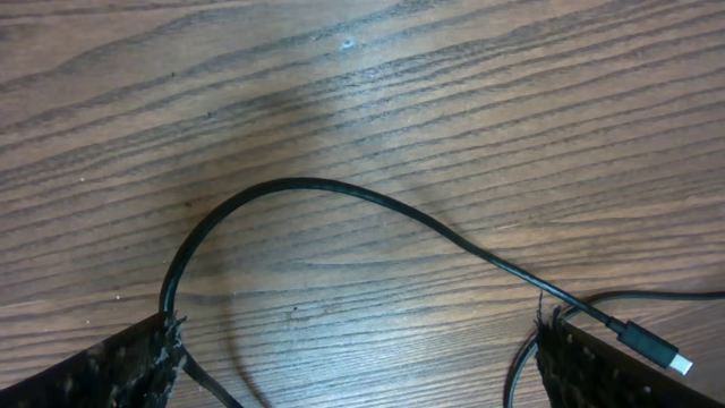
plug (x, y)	(663, 354)
